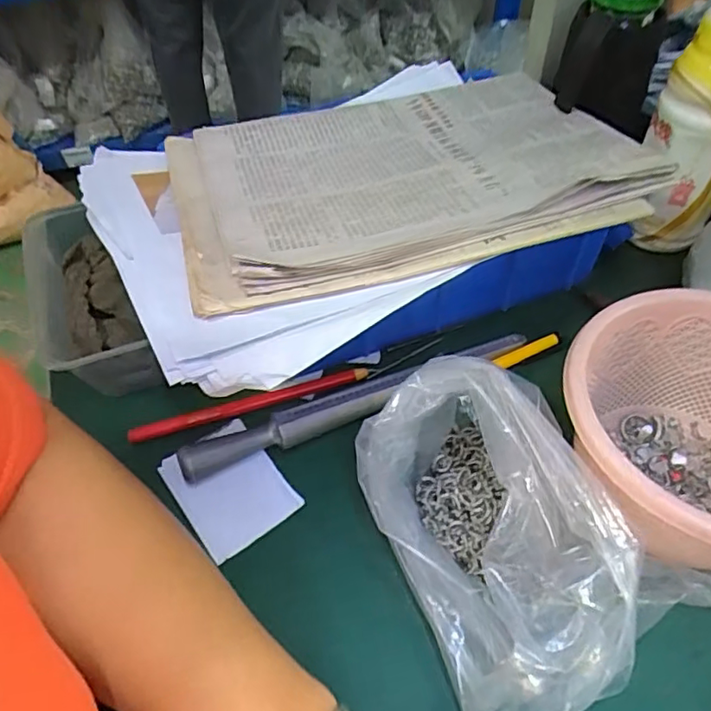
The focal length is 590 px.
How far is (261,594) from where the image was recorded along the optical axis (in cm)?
31.7

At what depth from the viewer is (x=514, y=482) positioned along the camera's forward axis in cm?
28.1

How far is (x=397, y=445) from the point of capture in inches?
12.74

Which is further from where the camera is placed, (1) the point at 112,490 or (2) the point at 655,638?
(2) the point at 655,638

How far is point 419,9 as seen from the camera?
1.75 m

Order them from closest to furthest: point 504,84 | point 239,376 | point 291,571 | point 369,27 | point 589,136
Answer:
point 239,376 → point 291,571 → point 589,136 → point 504,84 → point 369,27

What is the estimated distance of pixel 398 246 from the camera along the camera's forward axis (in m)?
0.34

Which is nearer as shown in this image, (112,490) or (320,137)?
(112,490)

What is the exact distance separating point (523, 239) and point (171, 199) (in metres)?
0.22

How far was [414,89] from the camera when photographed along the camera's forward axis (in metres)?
0.49

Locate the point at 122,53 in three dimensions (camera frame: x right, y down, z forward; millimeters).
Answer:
(-896, -1162, 2258)

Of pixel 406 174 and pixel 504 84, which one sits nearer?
pixel 406 174

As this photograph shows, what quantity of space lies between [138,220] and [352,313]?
16.0cm

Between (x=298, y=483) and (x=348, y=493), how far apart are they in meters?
0.03

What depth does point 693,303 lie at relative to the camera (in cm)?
32.4

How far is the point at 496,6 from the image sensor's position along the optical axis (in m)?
1.72

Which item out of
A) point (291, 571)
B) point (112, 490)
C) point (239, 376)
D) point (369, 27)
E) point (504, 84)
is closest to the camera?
point (112, 490)

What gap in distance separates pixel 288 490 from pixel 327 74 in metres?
1.96

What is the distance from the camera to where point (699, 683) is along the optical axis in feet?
0.92

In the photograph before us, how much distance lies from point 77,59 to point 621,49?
7.752 ft

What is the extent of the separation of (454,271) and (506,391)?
0.08 metres

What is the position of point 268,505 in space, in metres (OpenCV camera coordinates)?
(-0.050, 0.087, 0.341)

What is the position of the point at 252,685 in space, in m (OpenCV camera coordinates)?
(-0.039, 0.124, 0.221)
